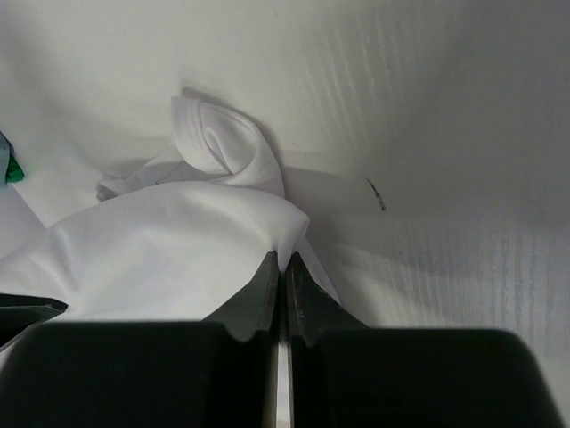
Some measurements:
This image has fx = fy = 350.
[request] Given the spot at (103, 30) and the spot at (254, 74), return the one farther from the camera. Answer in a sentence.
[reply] Checking the spot at (103, 30) against the spot at (254, 74), the farther from the camera turns out to be the spot at (103, 30).
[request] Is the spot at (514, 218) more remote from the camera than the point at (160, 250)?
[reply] No
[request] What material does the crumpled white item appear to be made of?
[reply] It appears to be made of soft cloth.
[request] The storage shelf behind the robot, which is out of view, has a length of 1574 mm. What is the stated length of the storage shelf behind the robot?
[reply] The stated length of the storage shelf is 1574 mm.
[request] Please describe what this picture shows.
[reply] The picture shows a dark two-fingered gripper over a crumpled piece of white fabric on a pale surface that bears a small dark mark.
